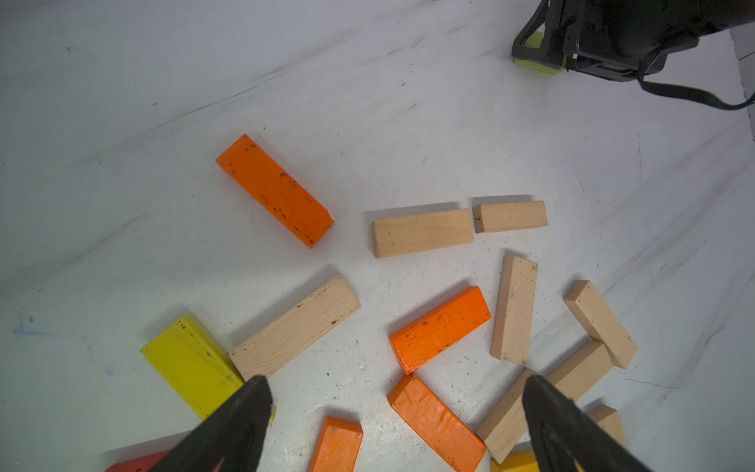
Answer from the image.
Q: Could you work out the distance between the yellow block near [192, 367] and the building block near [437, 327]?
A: About 17.4 centimetres.
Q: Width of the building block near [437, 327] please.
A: About 3.2 centimetres.
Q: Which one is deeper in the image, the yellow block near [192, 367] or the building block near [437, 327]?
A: The building block.
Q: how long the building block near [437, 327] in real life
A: About 9.0 centimetres.
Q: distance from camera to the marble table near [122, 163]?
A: About 18.4 centimetres.
